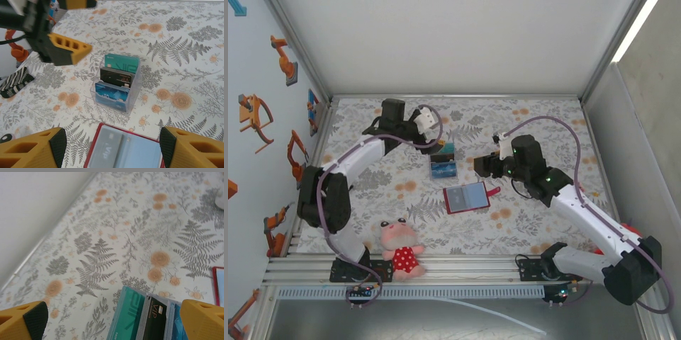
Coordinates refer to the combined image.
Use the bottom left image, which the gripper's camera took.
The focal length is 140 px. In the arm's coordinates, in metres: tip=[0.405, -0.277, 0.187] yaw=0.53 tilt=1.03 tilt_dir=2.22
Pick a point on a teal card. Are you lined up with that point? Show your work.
Teal card: pixel (131, 317)
Going straight down, the gripper lands at: (131, 327)
Offset right in the image ~ 0.002 m
Offset up in the image ~ 0.013 m
Image right, in the arm's axes = (cos(yaw), sin(yaw)) = (cos(0.53), sin(0.53)) = (0.863, 0.506)
Image up, in the arm's axes = (-sin(yaw), cos(yaw)) = (-0.506, 0.863)
Move = offset right * image right + offset up * image up = 0.002 * (0.863, 0.506) + 0.013 * (-0.506, 0.863) = (-0.005, 0.012) m
Goal = tip + move = (0.405, -0.277) + (-0.005, 0.012) = (0.400, -0.265) m
Length of the move = sqrt((-0.005)**2 + 0.012**2) = 0.013 m
Lined up (within 0.02 m)? 0.013 < 0.02, so yes
